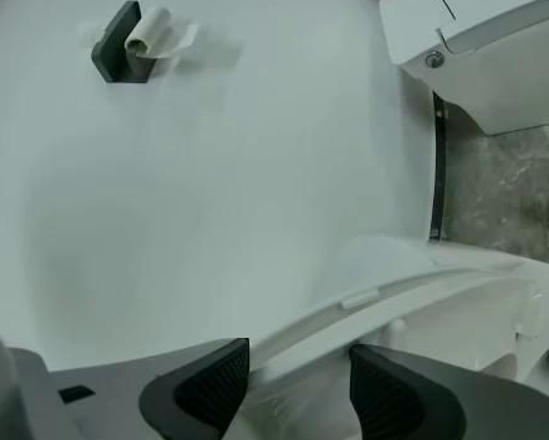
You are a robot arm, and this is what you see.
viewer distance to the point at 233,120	0.386 metres.
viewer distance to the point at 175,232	0.353 metres.
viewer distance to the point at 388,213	0.502 metres.
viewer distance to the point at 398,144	0.516 metres.
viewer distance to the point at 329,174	0.446 metres.
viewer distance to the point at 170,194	0.352 metres.
